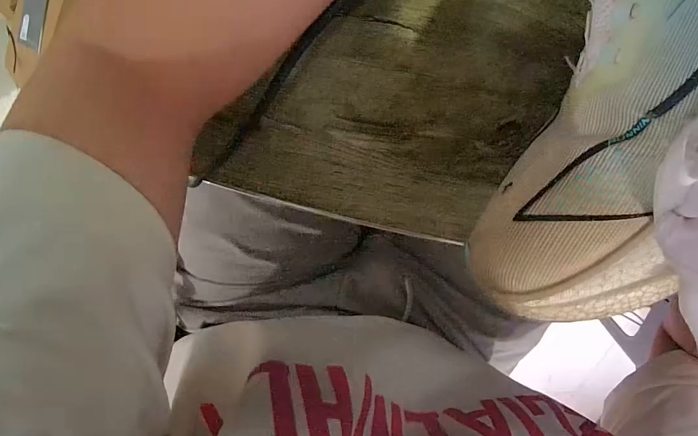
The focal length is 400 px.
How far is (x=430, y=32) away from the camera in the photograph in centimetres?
17.9

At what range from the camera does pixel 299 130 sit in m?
0.21

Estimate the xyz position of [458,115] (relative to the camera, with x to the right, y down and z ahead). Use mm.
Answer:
(57, -54, 199)

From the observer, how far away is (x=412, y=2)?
0.17 meters

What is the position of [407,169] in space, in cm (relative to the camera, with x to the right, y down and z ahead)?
(3.2, -2.7, 21.8)

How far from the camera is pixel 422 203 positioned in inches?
8.93

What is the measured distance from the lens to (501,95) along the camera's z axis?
19.0 cm

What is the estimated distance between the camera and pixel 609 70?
0.345 ft

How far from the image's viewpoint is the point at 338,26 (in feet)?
0.60

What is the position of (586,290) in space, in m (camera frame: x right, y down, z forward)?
(0.080, 0.028, 0.118)

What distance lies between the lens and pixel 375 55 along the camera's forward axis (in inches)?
7.39

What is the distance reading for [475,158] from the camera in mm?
209
